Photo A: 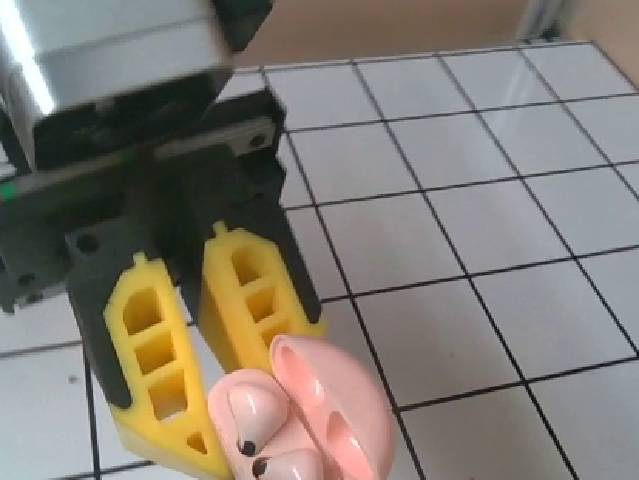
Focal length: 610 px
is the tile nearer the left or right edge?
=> Right.
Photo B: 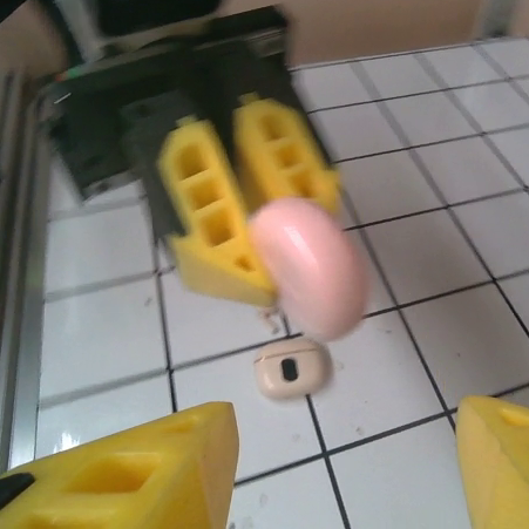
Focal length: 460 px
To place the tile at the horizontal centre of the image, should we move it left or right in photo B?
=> Right.
